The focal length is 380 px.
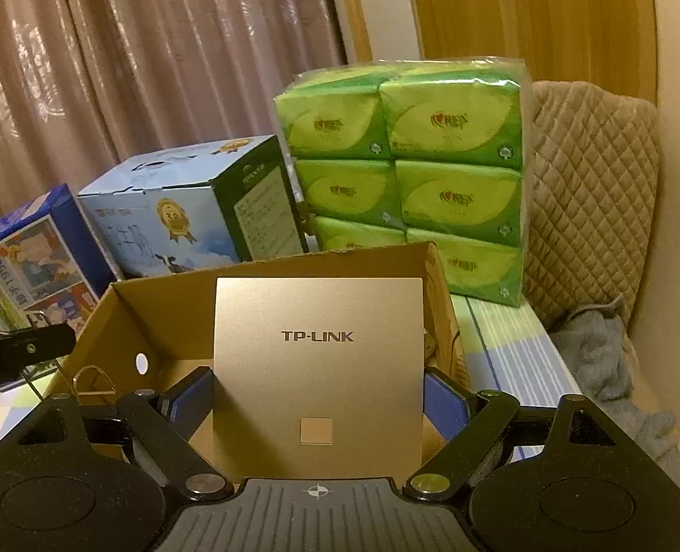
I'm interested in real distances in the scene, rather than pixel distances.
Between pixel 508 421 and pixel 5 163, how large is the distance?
1836 mm

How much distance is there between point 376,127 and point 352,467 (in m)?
0.313

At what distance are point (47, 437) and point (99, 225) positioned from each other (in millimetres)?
472

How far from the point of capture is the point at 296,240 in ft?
1.548

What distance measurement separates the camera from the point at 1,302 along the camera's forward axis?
0.355 metres

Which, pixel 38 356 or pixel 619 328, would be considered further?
pixel 619 328

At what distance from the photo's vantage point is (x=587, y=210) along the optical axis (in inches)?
21.03

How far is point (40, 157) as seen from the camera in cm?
113.8

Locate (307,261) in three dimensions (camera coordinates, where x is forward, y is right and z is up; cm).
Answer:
(32.8, -2.7, 1.2)

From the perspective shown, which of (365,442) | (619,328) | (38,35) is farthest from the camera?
(38,35)

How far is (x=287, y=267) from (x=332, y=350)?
205 millimetres

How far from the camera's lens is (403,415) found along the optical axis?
0.416ft

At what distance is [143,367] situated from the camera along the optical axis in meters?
0.391

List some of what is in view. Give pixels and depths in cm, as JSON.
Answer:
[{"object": "quilted cushion", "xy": [590, 193], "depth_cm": 52.2}, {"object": "clip", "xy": [90, 380], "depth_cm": 30.0}, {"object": "gold TP-LINK panel", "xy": [318, 362], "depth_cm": 13.2}, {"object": "grey cloth", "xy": [601, 352], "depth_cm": 56.3}]

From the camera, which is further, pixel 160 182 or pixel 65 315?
pixel 65 315

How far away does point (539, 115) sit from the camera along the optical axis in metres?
0.461

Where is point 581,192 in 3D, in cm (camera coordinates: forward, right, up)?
(52.0, 39.1, 13.4)

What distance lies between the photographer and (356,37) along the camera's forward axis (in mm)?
748
